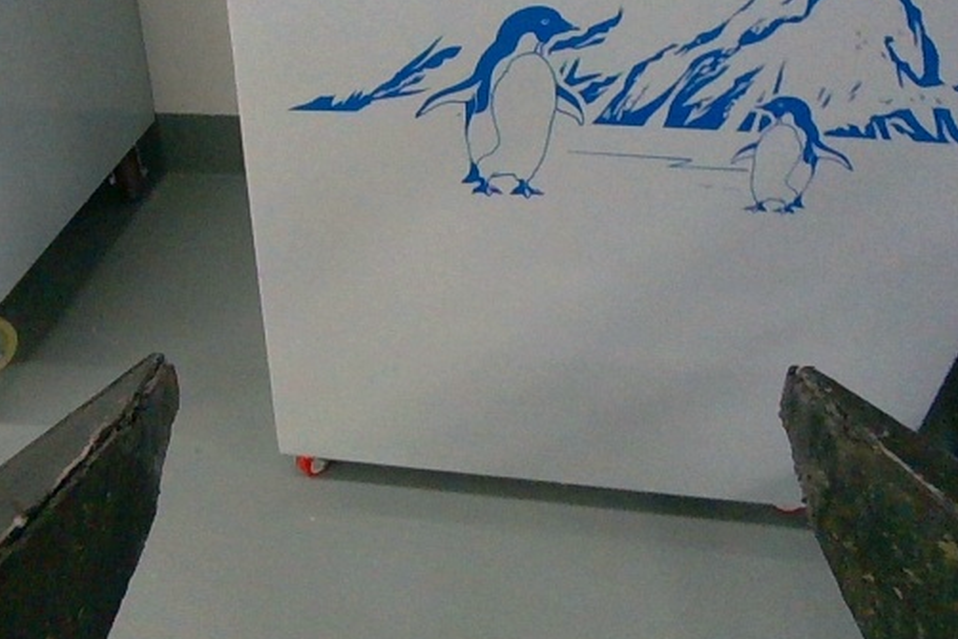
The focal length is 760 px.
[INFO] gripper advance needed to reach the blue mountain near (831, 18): 32.9 centimetres
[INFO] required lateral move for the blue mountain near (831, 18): right
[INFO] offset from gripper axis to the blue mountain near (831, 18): 21.7 centimetres to the right, 3.5 centimetres down
